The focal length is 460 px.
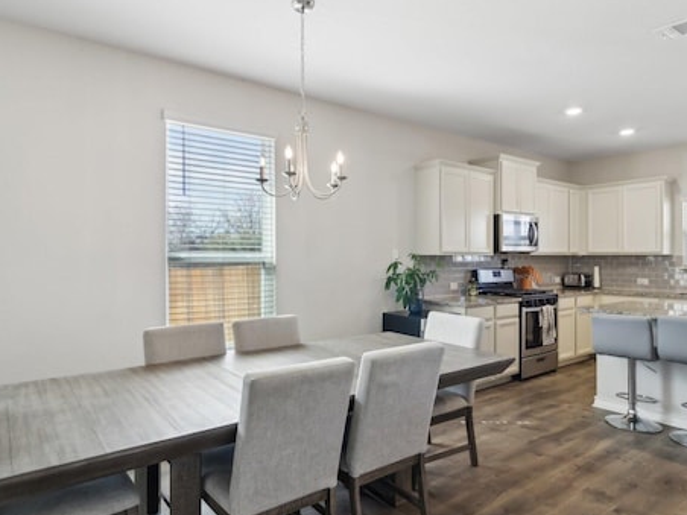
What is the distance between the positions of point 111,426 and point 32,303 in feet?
5.45

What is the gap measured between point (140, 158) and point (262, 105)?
1.11 meters

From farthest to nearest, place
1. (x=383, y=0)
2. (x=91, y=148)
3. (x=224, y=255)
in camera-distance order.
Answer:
(x=224, y=255), (x=91, y=148), (x=383, y=0)

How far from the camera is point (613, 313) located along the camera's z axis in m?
3.66

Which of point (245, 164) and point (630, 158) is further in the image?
point (630, 158)

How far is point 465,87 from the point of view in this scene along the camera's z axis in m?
3.92

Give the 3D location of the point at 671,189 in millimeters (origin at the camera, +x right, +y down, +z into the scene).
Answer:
(4140, -861, 5897)

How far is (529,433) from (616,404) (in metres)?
1.06

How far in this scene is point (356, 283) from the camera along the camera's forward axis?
444 centimetres

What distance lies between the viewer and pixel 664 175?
234 inches

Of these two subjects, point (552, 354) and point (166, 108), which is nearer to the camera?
point (166, 108)

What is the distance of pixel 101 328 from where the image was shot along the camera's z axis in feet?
10.1

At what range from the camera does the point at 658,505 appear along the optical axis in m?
2.53

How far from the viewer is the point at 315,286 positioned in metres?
4.14

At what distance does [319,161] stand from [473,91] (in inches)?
57.5

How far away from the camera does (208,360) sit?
100 inches

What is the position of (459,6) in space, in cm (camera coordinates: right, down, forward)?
(66, -142, 265)

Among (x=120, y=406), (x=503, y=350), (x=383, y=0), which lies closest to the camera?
(x=120, y=406)

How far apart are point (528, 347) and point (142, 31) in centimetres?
459

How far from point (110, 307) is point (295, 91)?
7.57ft

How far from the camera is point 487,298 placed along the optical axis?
5020mm

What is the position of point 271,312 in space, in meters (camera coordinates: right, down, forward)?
(-0.61, 0.46, 3.88)

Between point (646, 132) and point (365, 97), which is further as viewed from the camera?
point (646, 132)
